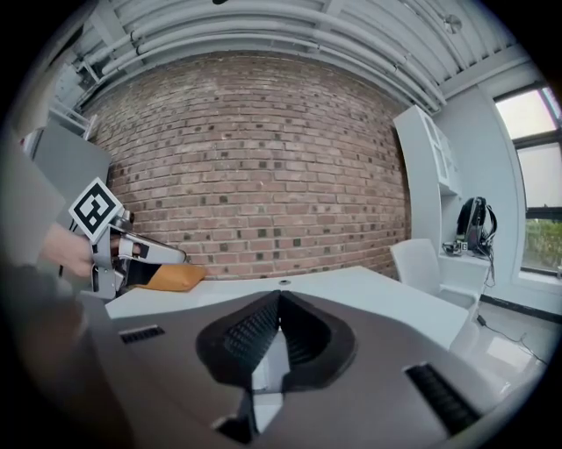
- distance from camera to the spot at (376, 174)? I need it in inches. Number only.
= 31.0
- Say which is nearer to the lens: the spot at (377, 147) or the spot at (350, 323).
= spot at (350, 323)
- What's the depth to the spot at (353, 302)? I need it in inches. Number only.
= 15.4
- What's the depth to the spot at (343, 242)? I need it in inches. Number only.
= 29.2
- The spot at (350, 323) and the spot at (366, 245): distance? I need it in inches. Number only.
= 35.2
